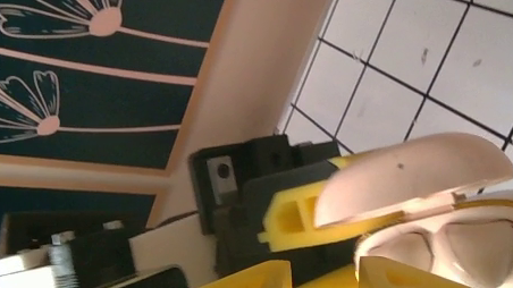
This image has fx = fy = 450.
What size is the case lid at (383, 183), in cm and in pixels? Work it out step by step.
True span ≈ 4.6 cm
Opposite edges: (318, 200), (503, 154)
Span in pixels = √((503 - 318)² + (200 - 154)²) = 191 px
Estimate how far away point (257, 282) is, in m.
0.079
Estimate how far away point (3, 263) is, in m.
0.142
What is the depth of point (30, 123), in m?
0.539
